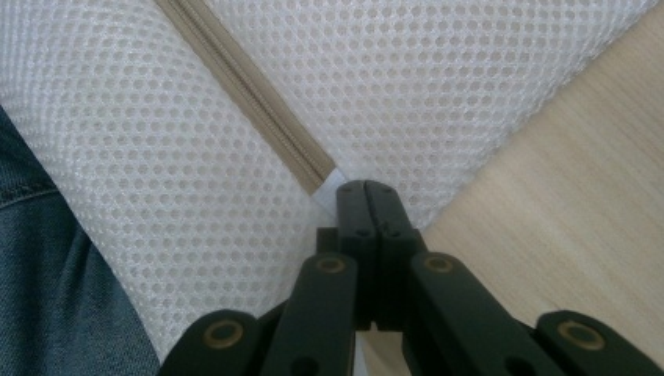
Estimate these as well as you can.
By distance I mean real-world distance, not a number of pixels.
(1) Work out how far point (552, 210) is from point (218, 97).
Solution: About 110mm
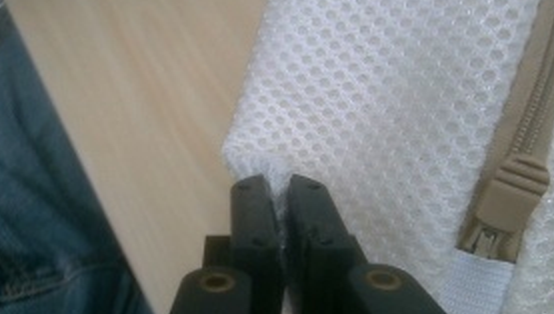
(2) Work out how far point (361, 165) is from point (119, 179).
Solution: About 122mm
